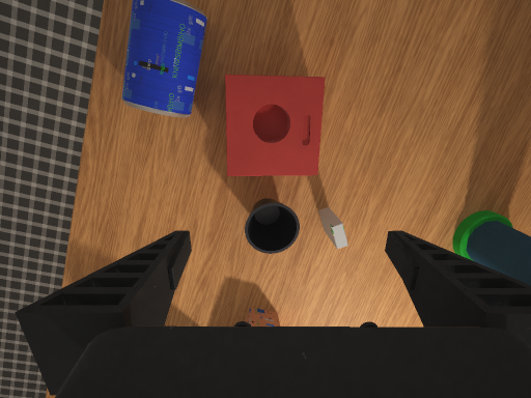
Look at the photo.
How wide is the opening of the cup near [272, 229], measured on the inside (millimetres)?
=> 62
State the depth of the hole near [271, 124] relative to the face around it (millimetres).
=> 17
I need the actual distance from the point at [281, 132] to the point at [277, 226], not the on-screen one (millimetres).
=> 141
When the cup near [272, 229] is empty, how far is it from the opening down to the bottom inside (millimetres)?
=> 56
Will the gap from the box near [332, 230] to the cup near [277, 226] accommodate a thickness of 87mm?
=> No.
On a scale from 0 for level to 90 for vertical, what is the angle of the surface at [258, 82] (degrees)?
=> 0
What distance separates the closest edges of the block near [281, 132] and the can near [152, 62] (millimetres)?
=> 30
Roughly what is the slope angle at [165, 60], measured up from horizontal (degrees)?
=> 12
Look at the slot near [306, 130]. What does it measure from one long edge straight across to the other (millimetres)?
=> 8
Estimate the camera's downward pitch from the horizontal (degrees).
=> 70
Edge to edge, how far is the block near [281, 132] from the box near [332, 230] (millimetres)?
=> 74
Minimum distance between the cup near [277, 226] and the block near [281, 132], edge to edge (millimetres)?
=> 37
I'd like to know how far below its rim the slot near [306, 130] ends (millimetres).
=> 3
